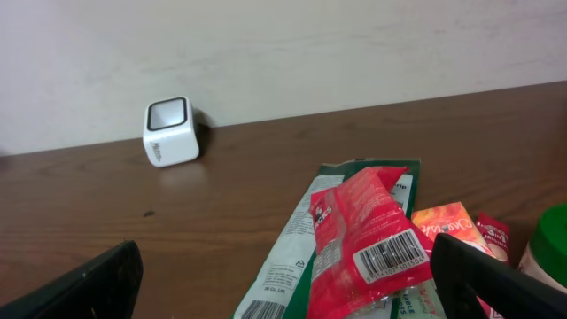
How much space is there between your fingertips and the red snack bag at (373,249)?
11.5cm
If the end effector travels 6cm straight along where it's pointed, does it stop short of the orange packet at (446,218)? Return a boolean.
true
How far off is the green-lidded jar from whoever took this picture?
18.9cm
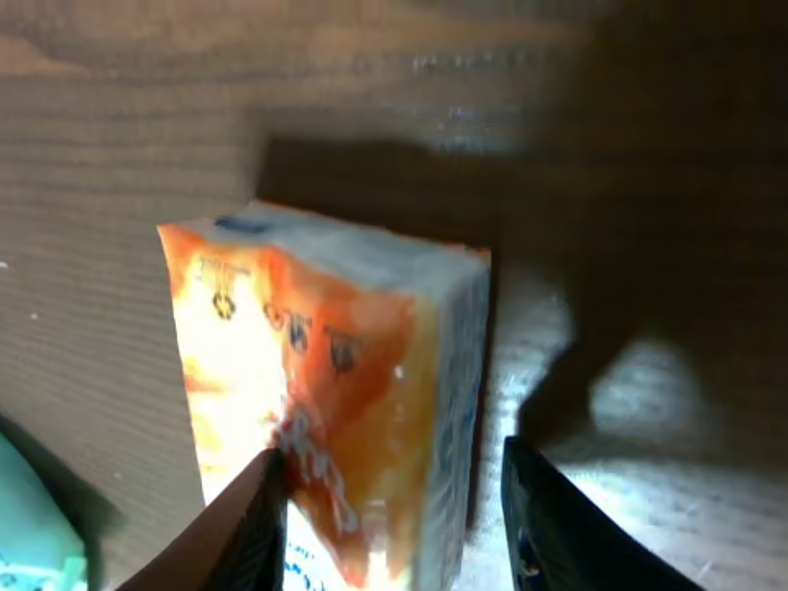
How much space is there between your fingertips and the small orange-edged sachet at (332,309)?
4.0cm
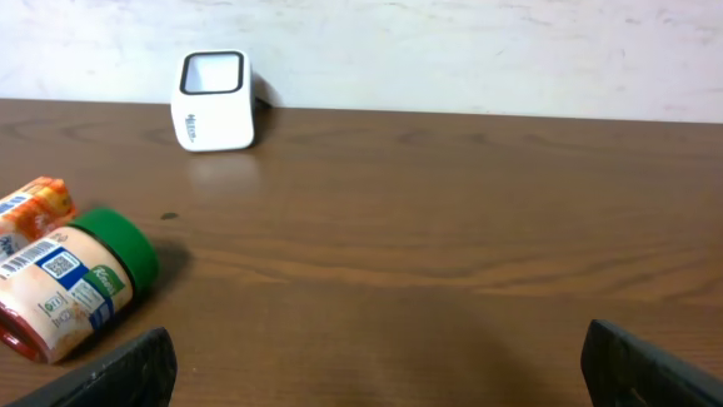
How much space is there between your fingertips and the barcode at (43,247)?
24.2cm
